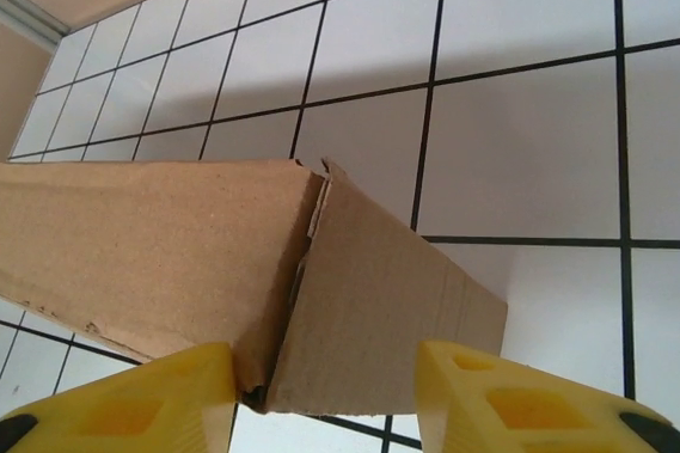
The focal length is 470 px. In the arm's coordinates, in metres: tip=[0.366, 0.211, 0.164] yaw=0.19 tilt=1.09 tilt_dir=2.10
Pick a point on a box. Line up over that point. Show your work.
Box: at (240, 240)
Spot straight below the gripper: (513, 415)
Gap right in the picture ≈ -0.019 m
Gap up in the picture ≈ 0.030 m
Picture right, in the arm's axes = (cos(yaw), sin(yaw)) = (cos(0.19), sin(0.19)) = (0.982, 0.189)
Picture up, in the arm's axes = (-sin(yaw), cos(yaw)) = (-0.189, 0.982)
Move = gap right · picture right + gap up · picture up = -0.019 · (0.982, 0.189) + 0.030 · (-0.189, 0.982) = (-0.024, 0.026) m
New position = tip + move = (0.366, 0.211) + (-0.024, 0.026) = (0.342, 0.237) m
Distance to move = √((-0.024)² + 0.026²) = 0.035 m
Lined up before the move (within 0.02 m)? 0.035 ≥ 0.02, so no
